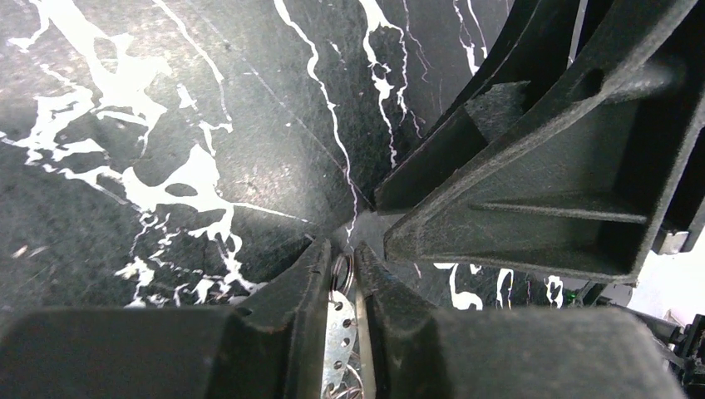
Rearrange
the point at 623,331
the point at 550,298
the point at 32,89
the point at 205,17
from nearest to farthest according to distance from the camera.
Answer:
the point at 623,331
the point at 32,89
the point at 205,17
the point at 550,298

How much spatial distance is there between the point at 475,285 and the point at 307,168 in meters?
0.145

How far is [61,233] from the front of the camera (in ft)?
0.324

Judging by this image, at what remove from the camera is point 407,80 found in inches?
6.54

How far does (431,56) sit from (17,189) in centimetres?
16.5

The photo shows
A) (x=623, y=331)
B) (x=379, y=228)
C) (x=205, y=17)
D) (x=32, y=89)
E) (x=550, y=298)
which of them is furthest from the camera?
(x=550, y=298)

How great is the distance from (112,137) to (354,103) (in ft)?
0.290

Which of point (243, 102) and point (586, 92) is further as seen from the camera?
point (243, 102)

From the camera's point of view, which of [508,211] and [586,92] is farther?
[508,211]

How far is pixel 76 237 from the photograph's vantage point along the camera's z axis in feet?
0.332

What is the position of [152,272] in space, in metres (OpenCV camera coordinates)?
(-0.062, 0.022, 0.114)

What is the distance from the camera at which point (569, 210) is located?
0.109 m

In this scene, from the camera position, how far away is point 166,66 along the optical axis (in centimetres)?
10.8

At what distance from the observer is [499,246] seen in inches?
4.95

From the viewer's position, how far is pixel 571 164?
10.8 centimetres

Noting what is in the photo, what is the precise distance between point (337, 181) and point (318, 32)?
0.058 metres

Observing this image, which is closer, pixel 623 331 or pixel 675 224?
pixel 623 331

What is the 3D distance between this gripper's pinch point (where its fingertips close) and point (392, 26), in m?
0.098

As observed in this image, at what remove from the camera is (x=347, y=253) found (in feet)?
0.527

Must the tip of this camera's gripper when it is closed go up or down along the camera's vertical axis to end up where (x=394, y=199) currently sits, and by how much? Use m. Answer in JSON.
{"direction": "up", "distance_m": 0.019}

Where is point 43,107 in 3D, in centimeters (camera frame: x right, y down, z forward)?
(-7.9, -2.5, 9.3)

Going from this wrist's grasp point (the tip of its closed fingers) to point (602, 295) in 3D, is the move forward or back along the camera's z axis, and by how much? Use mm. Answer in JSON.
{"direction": "forward", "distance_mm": 205}

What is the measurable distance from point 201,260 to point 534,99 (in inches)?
5.41

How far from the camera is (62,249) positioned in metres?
0.100

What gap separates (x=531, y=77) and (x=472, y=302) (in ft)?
0.473

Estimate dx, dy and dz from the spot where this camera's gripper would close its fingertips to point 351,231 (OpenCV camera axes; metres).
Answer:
(0.005, -0.005, 0.011)

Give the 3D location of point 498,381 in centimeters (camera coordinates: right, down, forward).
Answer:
(1.3, 1.5, 2.9)
